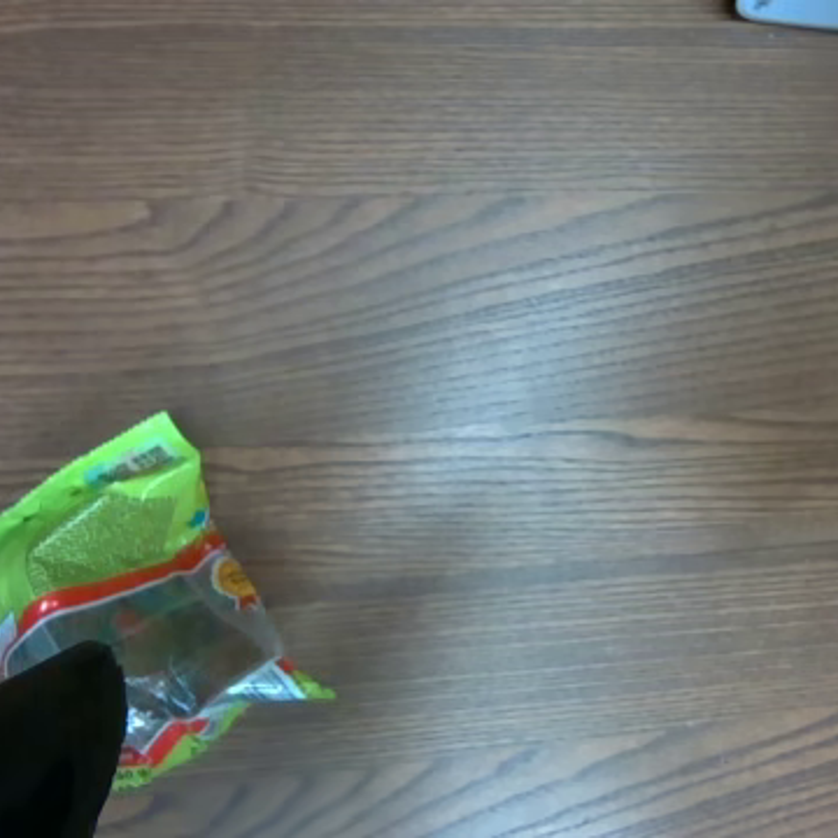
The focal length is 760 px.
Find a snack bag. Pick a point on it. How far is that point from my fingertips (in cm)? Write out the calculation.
Where the fingertips would meet: pixel (503, 689), depth: about 9.5 cm
Snack bag: pixel (101, 566), depth: about 30.8 cm
Forward = object depth - fingertip depth = 30.8 - 9.5 = 21.3 cm
Right of the fingertips: about -16.7 cm
Down from the fingertips: about 2.6 cm
Straight-line distance = sqrt(forward^2 + right^2 + down^2) = sqrt(21.3^2 + (-16.7)^2 + 2.6^2) = 27.2 cm
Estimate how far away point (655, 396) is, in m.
0.401
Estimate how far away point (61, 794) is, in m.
0.081
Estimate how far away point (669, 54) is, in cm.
41.0
